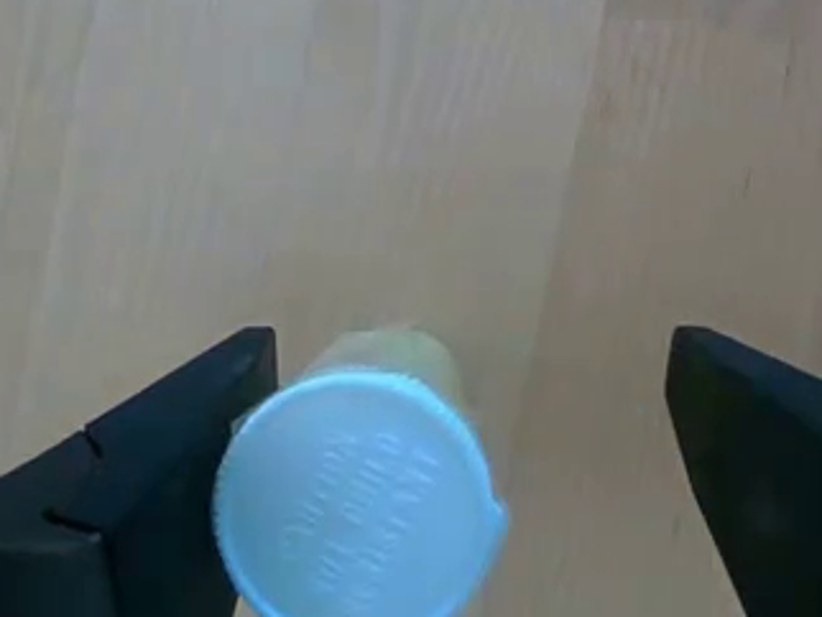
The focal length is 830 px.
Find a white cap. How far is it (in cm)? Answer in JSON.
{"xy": [361, 513], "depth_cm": 7.7}
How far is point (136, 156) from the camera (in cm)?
14.4
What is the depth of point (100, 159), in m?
0.144
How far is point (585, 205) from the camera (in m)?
0.139
